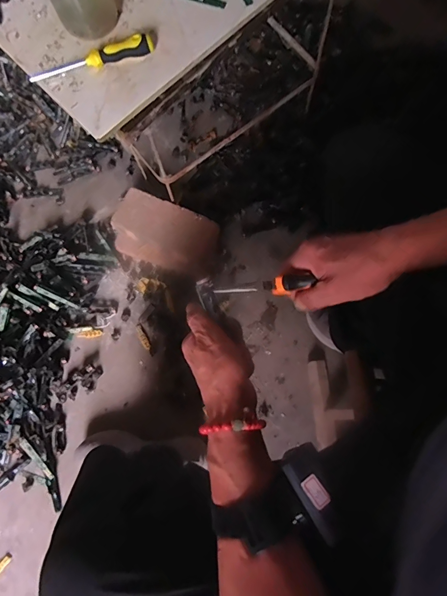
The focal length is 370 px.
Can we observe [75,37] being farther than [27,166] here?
No

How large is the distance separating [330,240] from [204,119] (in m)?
0.72

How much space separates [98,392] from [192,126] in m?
0.68

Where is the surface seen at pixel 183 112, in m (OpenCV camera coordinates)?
(-0.103, -0.474, 0.933)

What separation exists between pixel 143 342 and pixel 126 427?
0.18 metres

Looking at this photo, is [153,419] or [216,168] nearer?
[153,419]

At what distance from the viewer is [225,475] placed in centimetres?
28.7

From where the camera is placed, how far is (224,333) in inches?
13.95

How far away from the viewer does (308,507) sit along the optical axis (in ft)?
0.94

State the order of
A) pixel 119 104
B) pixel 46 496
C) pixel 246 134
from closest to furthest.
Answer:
pixel 119 104 → pixel 46 496 → pixel 246 134

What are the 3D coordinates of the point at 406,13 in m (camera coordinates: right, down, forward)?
(0.445, -0.691, 0.888)

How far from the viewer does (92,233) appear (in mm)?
865

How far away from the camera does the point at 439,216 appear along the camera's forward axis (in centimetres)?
30.9

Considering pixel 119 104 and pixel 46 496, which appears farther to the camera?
pixel 46 496

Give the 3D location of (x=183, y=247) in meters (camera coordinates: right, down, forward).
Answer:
(-0.086, -0.106, 0.773)

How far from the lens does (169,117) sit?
94.0 centimetres

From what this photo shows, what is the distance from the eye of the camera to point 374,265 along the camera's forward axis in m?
0.32

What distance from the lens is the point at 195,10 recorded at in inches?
18.44

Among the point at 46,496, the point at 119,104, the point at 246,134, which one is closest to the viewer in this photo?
the point at 119,104

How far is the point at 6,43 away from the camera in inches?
18.50

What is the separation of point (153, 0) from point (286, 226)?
18.45 inches

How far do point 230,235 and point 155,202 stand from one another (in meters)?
0.18

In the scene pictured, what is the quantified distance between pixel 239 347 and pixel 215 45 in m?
0.38
